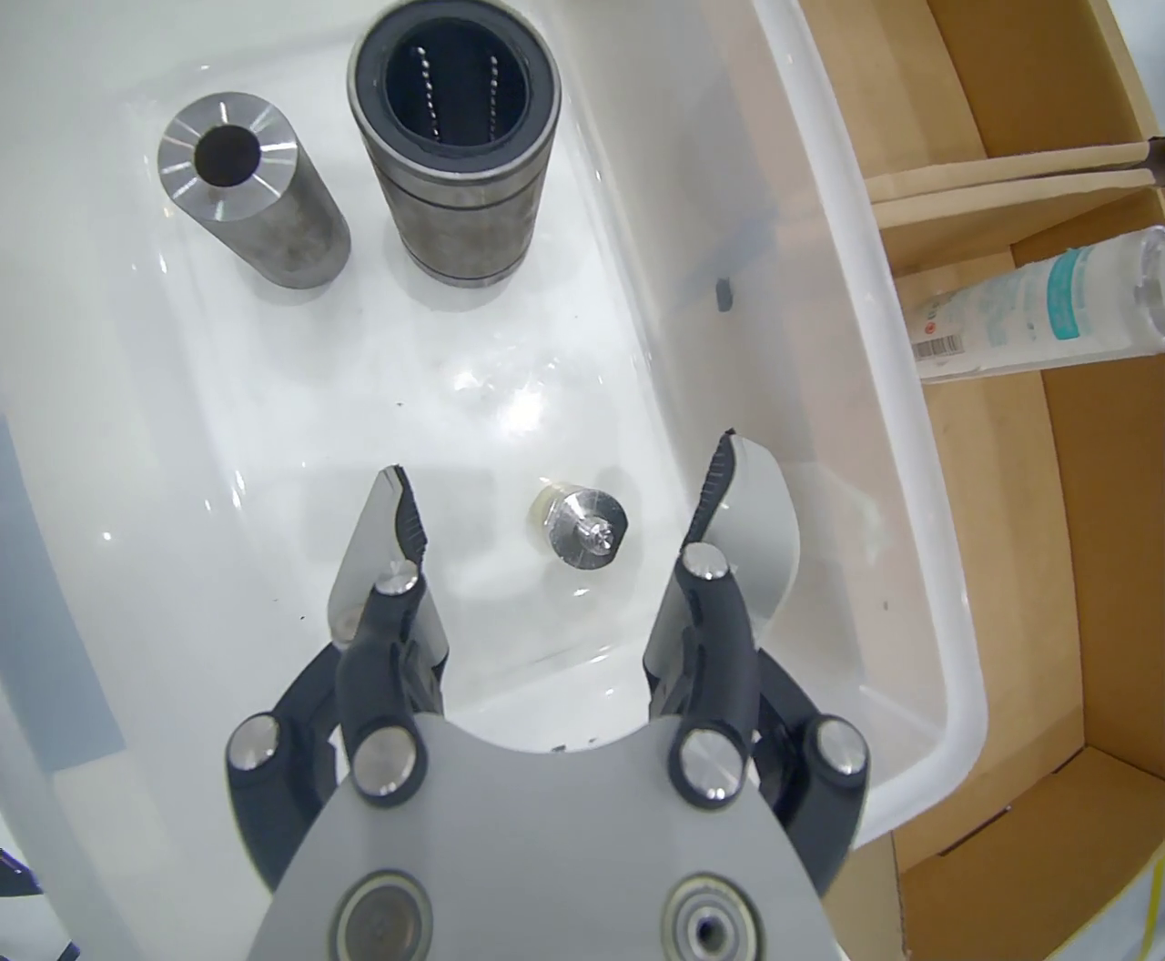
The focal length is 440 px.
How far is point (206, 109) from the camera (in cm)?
10.9
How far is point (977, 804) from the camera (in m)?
0.220
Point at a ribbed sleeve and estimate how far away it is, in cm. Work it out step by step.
Pixel: (456, 154)
Opposite edges: (364, 142), (552, 142)
Span in pixels = 552 - 364 = 188 px
True span ≈ 4.5 cm
Distance = focal length · true span / span in pixels = 440 · 4.5 / 188 = 10.5 cm
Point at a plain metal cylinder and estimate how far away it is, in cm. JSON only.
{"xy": [249, 196], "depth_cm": 11.2}
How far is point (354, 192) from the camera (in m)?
0.163
